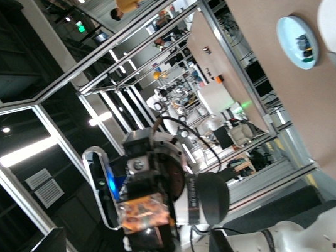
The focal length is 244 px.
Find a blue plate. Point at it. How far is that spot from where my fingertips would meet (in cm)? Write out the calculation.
Where the fingertips would meet: at (139, 234), depth ≈ 16.4 cm
Blue plate: at (297, 33), depth ≈ 75.1 cm
Ahead = object depth - fingertip depth = 75.1 - 16.4 = 58.7 cm
Right of the fingertips ≈ 45.4 cm
Down from the fingertips ≈ -41.1 cm
Total distance = √(ahead² + right² + down²) = √(58.7² + 45.4² + (-41.1)²) = 84.8 cm
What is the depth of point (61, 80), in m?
1.392
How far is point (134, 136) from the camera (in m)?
0.250
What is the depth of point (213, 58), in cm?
252.8
